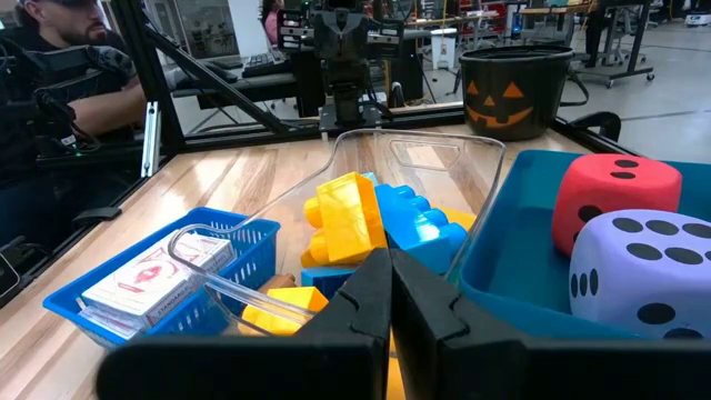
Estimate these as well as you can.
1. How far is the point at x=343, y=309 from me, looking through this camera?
6.7 centimeters or so.
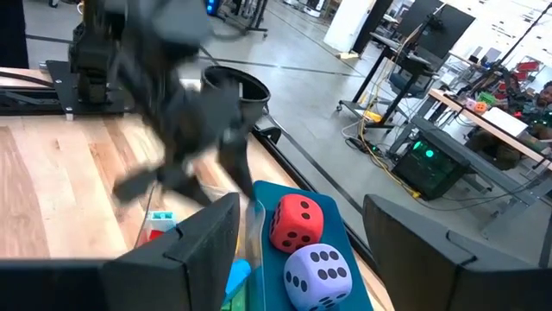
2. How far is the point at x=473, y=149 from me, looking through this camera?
283.3 centimeters or so.
